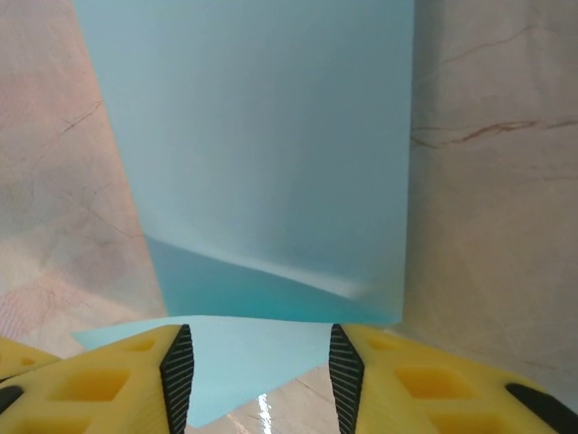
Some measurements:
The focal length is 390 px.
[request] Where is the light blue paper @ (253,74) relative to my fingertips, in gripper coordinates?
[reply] left by 0.2 centimetres, then up by 5.7 centimetres, then forward by 2.9 centimetres
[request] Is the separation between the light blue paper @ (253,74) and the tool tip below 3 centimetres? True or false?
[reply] false
